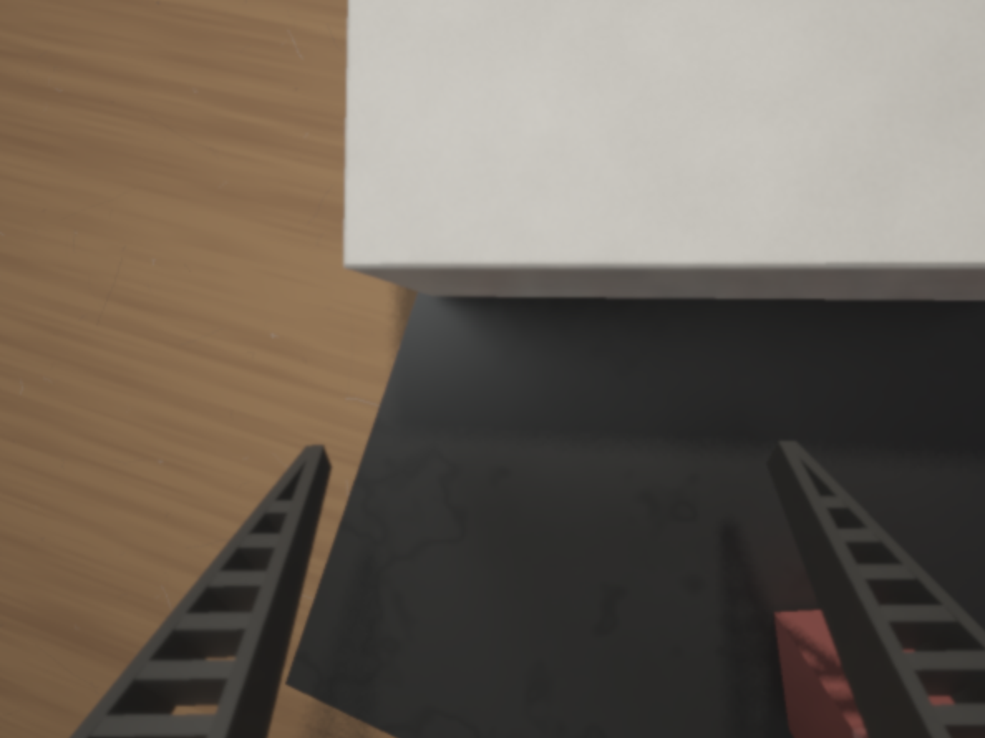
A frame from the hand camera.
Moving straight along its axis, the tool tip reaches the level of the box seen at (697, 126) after 2.9 cm.
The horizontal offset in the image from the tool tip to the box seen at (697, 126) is 2.6 cm right.
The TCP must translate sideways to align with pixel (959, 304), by 11.7 cm right.
